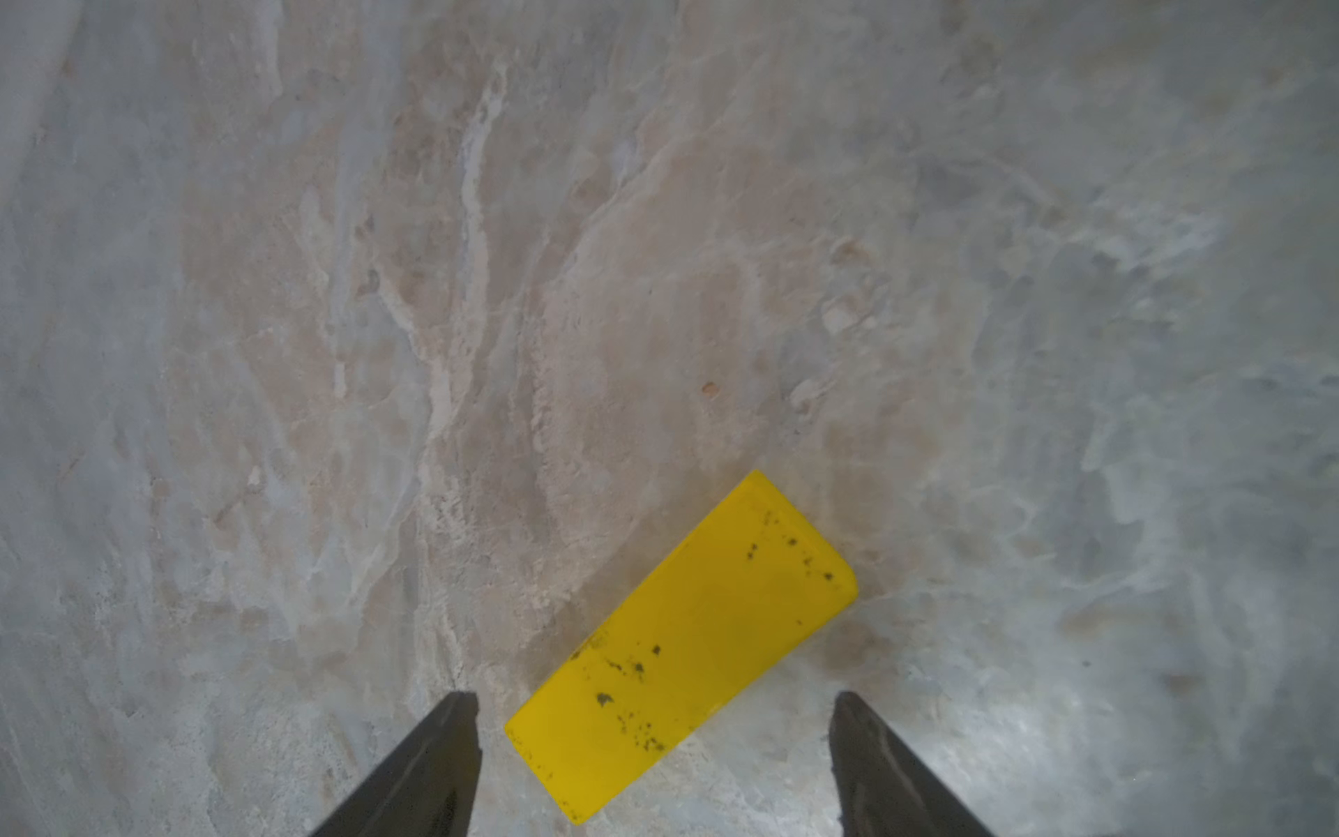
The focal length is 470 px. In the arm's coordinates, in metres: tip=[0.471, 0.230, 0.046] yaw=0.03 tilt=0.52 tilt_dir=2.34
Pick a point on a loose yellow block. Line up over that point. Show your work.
Loose yellow block: pixel (680, 644)
Going straight down, the gripper lands at: (669, 681)
Gap right in the image ≈ 0.002 m
Gap up in the image ≈ 0.009 m
Image right, in the arm's axes = (cos(yaw), sin(yaw)) = (cos(0.03), sin(0.03)) = (1.000, 0.030)
Image up, in the arm's axes = (-sin(yaw), cos(yaw)) = (-0.030, 1.000)
Move = gap right × image right + gap up × image up = 0.002 × (1.000, 0.030) + 0.009 × (-0.030, 1.000) = (0.002, 0.009) m
Target = tip + move = (0.471, 0.230) + (0.002, 0.009) = (0.473, 0.239) m
Length of the move = √(0.002² + 0.009²) = 0.009 m
Lined up to begin with (within 0.02 m)? 0.009 < 0.02, so yes
